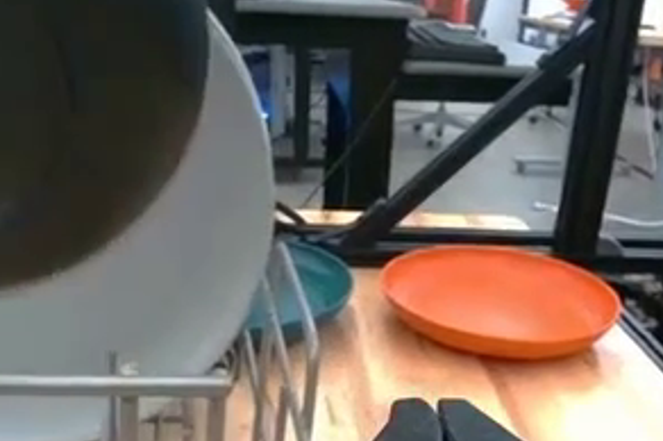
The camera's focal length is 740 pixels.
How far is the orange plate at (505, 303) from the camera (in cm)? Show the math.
True span ≈ 19.0 cm
Opposite edges: (385, 295), (621, 311)
Span in pixels = √((621 − 385)² + (311 − 295)²) = 237 px
Depth = focal length × true span ÷ span in pixels = 740 × 19.0 ÷ 237 = 59.3 cm
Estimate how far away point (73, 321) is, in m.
0.40
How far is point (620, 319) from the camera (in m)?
0.63
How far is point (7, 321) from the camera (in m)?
0.39
